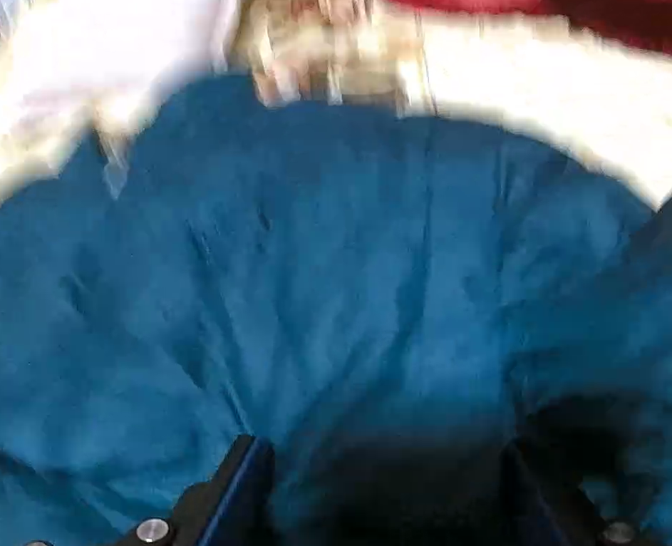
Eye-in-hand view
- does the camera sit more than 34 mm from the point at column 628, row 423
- yes
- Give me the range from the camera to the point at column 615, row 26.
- 570 mm
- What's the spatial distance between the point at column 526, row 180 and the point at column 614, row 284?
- 90 mm
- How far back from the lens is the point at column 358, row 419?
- 118 mm
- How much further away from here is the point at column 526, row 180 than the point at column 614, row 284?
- 77 mm
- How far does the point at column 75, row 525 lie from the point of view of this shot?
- 113 mm
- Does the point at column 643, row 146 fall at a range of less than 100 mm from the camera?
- no
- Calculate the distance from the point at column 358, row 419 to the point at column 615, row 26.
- 822 mm
